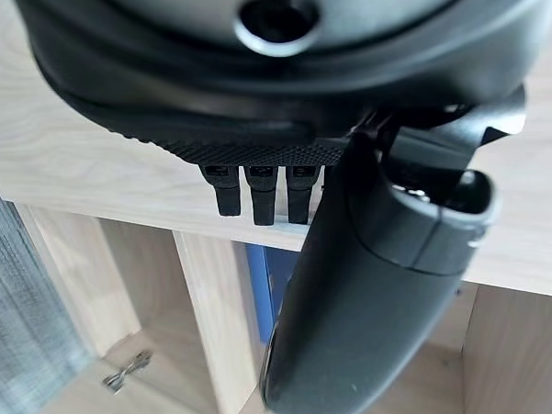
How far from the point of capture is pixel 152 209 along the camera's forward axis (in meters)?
0.335

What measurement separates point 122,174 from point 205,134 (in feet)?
1.061

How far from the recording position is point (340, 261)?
0.185 feet

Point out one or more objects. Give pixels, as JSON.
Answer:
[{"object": "blue strip", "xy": [273, 281]}]

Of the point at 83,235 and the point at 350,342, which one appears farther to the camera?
the point at 83,235

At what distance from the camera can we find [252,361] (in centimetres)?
49.7

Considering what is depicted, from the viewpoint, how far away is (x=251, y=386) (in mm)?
504

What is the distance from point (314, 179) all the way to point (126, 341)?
706 millimetres

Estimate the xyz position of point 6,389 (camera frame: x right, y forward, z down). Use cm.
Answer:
(-57.8, 60.0, 39.3)

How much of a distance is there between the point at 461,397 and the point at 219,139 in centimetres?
62.5

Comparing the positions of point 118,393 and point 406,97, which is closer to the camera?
point 406,97

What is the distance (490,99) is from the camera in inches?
1.99

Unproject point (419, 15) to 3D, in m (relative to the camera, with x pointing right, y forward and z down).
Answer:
(0.020, 0.039, -0.027)

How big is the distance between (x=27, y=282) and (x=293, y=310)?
0.775 metres

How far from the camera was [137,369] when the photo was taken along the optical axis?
0.594m

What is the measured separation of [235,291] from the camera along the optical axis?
17.10 inches

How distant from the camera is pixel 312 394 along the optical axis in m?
0.072
